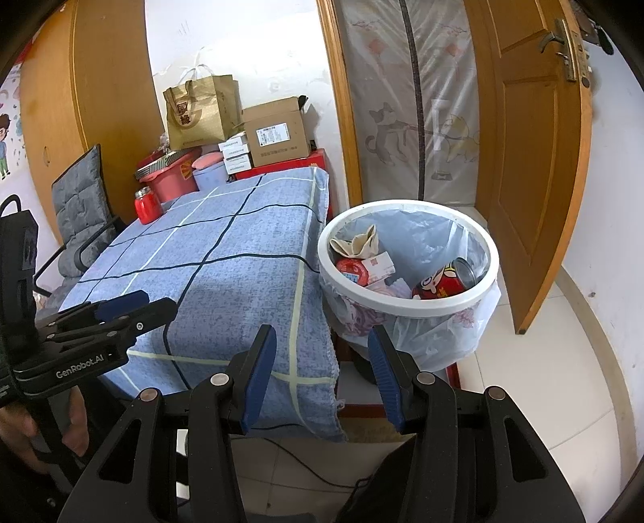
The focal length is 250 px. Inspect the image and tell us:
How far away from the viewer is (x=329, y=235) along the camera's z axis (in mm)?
346

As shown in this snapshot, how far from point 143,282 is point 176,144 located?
0.901 metres

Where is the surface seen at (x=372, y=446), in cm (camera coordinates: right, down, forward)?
(13.5, 45.9, 51.6)

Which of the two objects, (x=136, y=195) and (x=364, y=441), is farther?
(x=136, y=195)

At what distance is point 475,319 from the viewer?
251 mm

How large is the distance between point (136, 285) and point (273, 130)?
82.7cm

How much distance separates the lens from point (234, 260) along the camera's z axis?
0.330 meters

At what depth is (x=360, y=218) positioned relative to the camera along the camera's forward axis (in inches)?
15.61

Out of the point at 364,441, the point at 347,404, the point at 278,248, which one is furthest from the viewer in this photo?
the point at 364,441

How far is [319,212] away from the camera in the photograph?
50.1 centimetres

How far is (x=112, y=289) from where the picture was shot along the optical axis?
0.345 metres

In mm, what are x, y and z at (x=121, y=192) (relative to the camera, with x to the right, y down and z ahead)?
(-894, -349, 805)

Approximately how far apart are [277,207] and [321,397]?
343mm

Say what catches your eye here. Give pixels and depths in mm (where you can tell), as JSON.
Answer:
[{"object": "red can", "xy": [443, 284], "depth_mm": 284}, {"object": "cushioned chair", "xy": [81, 217]}, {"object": "open wooden door", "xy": [535, 169]}, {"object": "bin", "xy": [407, 299]}, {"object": "small white box", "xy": [376, 266], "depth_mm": 349}]

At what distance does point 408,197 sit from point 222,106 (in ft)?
3.966

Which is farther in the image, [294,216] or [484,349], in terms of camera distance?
[484,349]

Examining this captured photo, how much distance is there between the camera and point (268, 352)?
0.104 meters

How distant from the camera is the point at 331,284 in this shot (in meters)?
0.279
